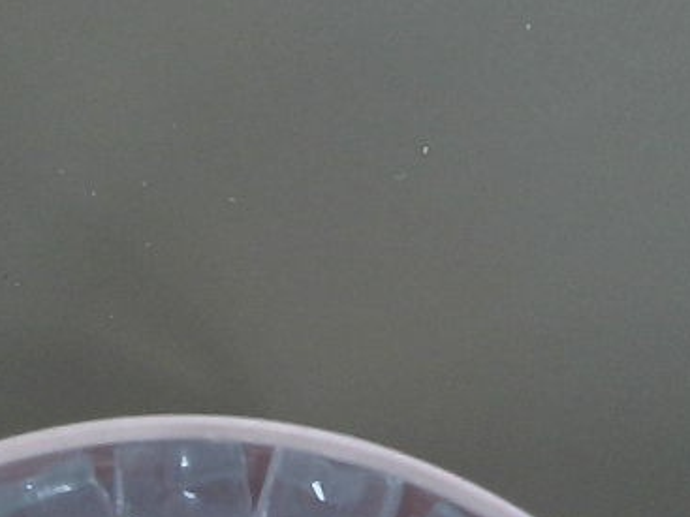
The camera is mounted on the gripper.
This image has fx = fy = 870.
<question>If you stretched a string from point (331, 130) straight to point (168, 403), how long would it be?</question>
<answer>3.2 in or so.</answer>
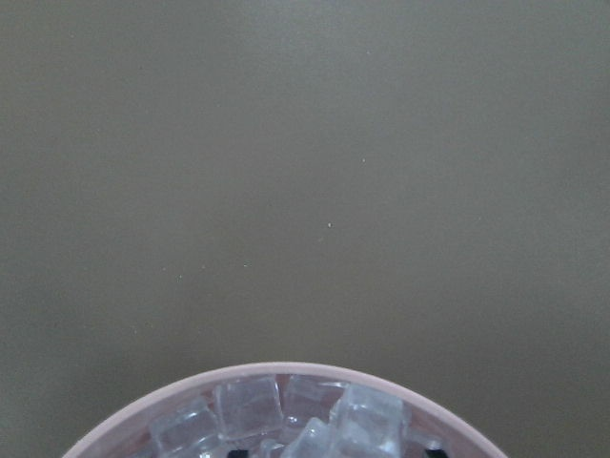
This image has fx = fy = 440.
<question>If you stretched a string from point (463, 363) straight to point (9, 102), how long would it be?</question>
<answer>12.0 in or so.</answer>
